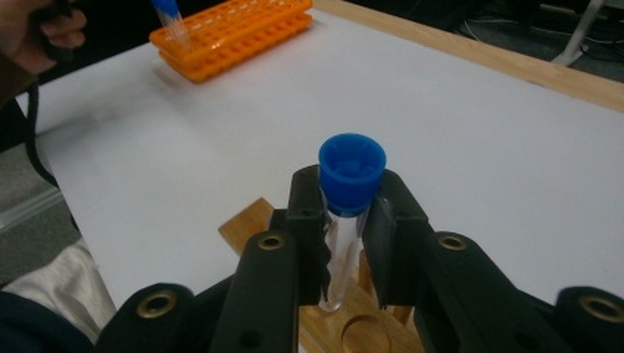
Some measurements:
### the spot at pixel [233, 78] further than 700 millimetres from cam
no

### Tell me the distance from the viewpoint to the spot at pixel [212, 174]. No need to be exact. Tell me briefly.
It's 348 millimetres away.

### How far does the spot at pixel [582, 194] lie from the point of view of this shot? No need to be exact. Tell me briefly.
Around 286 millimetres.

